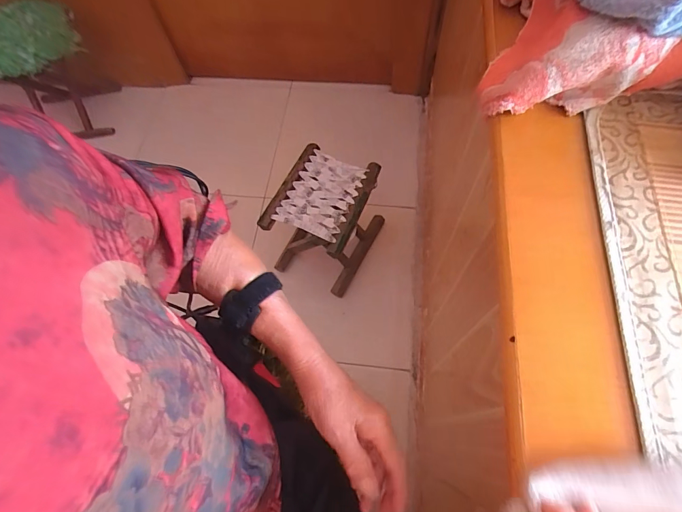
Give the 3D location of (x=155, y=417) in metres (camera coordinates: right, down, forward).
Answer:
(-0.096, 0.083, 0.199)

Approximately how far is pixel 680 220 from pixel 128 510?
445 millimetres

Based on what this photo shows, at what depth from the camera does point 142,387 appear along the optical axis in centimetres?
19.6

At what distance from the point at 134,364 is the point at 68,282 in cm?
5.1

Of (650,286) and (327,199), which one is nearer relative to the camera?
(650,286)

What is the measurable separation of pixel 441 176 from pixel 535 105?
69.7 cm

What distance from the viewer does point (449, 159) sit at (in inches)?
41.03

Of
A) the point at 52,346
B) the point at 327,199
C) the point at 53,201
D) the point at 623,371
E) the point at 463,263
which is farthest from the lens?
the point at 327,199

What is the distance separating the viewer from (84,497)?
0.160 m

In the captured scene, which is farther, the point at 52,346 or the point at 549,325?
the point at 549,325

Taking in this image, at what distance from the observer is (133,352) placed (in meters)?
0.201

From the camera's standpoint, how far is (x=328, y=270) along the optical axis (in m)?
1.094

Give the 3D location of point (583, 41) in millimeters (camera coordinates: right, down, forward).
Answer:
(217, -193, 344)

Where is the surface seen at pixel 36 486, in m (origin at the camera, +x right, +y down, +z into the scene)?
(-0.114, 0.086, 0.144)

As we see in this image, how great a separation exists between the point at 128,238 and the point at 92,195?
1.69 inches

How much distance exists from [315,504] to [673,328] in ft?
1.173

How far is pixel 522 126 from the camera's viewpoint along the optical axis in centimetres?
38.4

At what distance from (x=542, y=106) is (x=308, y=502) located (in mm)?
464

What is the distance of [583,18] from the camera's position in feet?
1.153

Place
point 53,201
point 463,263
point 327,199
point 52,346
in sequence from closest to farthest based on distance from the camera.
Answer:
1. point 52,346
2. point 53,201
3. point 463,263
4. point 327,199

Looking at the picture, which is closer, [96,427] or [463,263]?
[96,427]

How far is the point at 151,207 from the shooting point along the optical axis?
10.89 inches

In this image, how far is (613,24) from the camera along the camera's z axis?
33.7 cm
